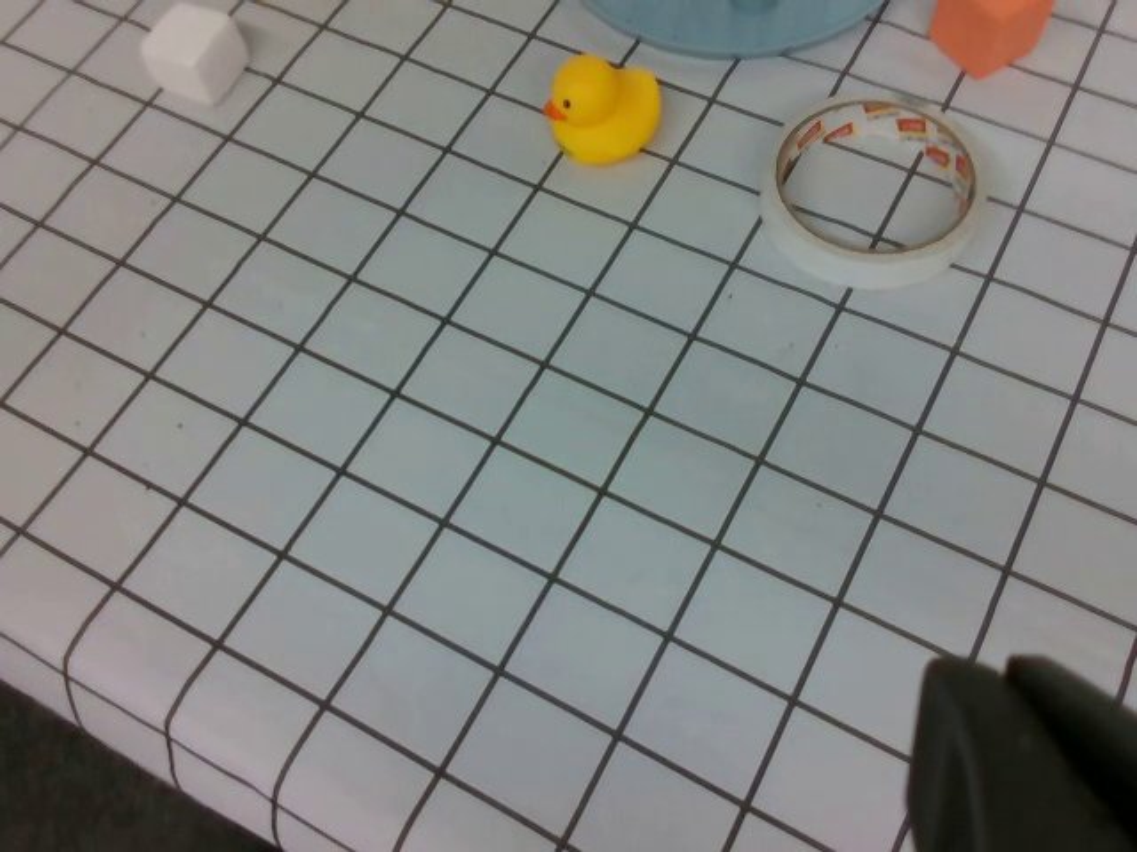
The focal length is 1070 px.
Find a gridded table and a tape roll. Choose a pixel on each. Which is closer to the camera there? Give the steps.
Gridded table: pixel (446, 446), depth ≈ 43.2 cm
Tape roll: pixel (871, 187), depth ≈ 47.9 cm
Comparison: 43.2 < 47.9
Closer to the camera: gridded table
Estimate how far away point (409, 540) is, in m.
0.415
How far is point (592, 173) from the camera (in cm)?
49.1
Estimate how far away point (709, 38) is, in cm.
51.7
